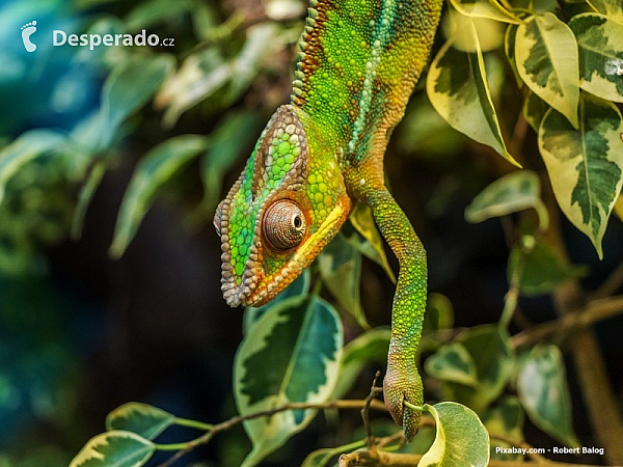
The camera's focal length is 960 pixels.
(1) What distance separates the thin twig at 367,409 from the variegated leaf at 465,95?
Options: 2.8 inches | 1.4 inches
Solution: 2.8 inches
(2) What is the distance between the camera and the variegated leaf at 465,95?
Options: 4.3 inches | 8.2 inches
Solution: 8.2 inches
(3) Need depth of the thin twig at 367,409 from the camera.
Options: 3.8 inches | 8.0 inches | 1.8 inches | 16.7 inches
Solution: 8.0 inches
